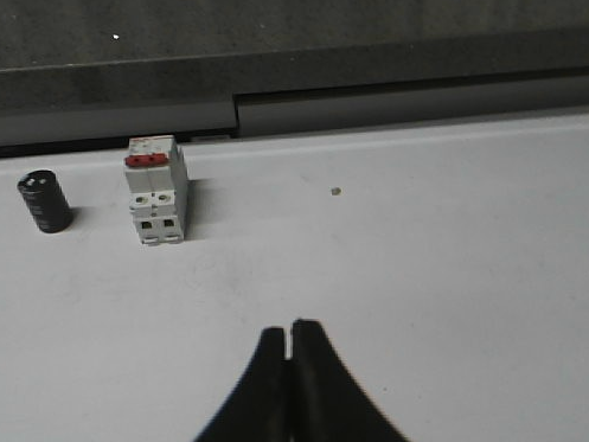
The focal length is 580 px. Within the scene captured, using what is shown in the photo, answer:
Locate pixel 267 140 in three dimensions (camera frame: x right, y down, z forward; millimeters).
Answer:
(-27, -79, 569)

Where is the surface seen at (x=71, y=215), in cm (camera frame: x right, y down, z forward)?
(-19.3, -0.5, 50.4)

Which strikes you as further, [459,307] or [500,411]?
[459,307]

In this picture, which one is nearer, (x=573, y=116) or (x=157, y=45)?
(x=157, y=45)

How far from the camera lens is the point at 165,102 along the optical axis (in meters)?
0.553

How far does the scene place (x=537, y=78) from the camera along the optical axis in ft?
1.826

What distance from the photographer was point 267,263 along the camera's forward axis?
1.489 ft

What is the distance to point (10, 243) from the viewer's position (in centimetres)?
48.5

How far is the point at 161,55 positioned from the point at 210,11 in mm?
89

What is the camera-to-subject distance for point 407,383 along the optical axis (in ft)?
1.224

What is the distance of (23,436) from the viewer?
36.1 cm

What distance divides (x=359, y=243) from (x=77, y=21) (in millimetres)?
344

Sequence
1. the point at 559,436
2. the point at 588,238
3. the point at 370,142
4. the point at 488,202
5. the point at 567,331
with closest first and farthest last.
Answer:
1. the point at 559,436
2. the point at 567,331
3. the point at 588,238
4. the point at 488,202
5. the point at 370,142

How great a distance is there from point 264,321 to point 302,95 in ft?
0.787

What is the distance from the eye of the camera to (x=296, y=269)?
0.448m

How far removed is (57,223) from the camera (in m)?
0.485

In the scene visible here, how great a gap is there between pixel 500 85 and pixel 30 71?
425mm

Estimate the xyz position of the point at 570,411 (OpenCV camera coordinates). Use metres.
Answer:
(0.164, 0.113, 0.354)

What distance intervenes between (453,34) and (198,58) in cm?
21.7

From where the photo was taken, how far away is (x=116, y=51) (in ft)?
1.663

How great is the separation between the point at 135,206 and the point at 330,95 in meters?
0.220

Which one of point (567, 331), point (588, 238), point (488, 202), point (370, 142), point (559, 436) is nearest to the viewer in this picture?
point (559, 436)

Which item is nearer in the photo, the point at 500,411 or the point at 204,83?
the point at 500,411
